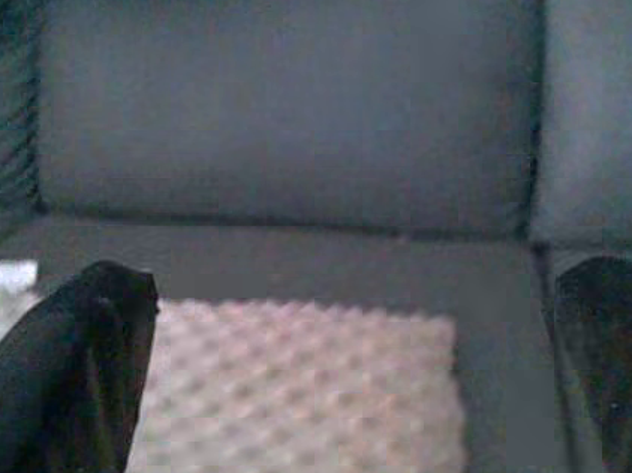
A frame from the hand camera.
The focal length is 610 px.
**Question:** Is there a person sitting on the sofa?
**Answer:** No, there isn't.

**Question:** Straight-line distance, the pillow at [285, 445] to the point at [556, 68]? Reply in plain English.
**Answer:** Estimated: 429 mm.

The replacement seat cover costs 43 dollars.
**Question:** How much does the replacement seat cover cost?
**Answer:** 43 dollars

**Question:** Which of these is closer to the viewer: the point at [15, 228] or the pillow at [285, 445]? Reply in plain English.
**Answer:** It looks like the pillow at [285, 445] is nearer.

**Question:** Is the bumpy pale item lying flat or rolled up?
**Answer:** It is lying flat on the seat.

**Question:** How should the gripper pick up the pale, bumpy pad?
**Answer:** Pinch it gently by an edge and lift slowly, since it looks soft.

